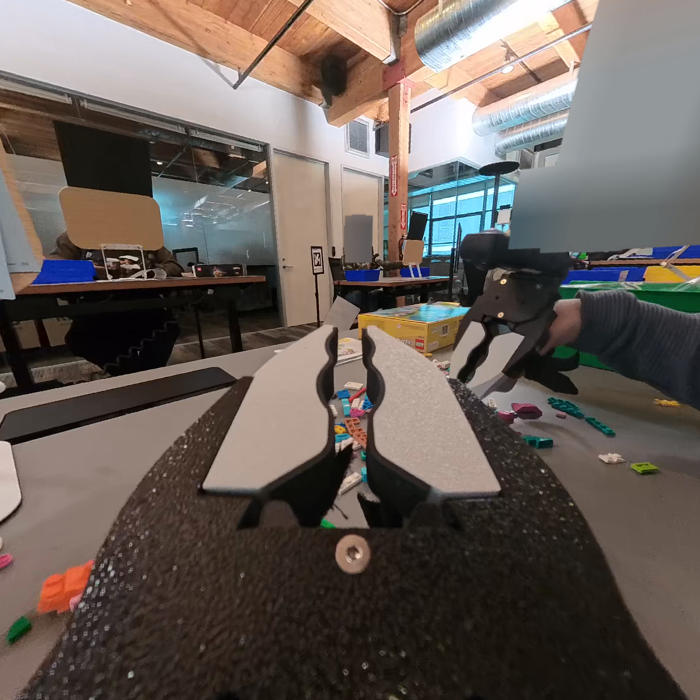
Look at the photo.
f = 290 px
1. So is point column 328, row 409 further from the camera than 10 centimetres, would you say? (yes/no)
No
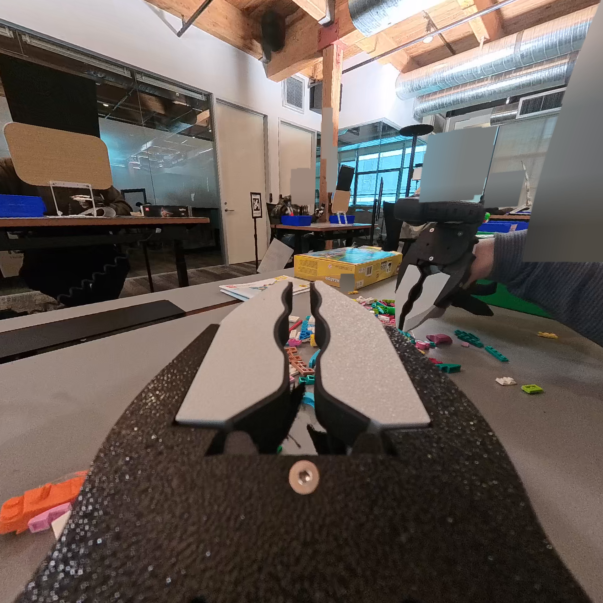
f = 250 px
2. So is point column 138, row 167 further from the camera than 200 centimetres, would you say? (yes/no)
Yes
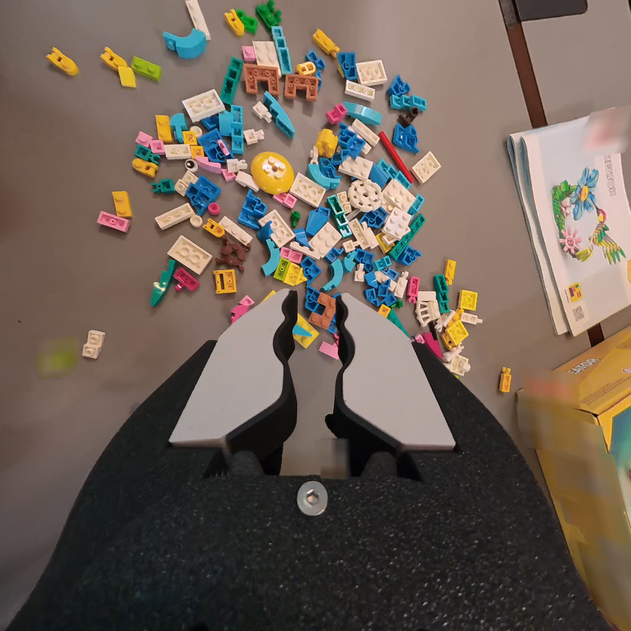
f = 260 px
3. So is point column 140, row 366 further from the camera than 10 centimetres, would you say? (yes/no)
Yes
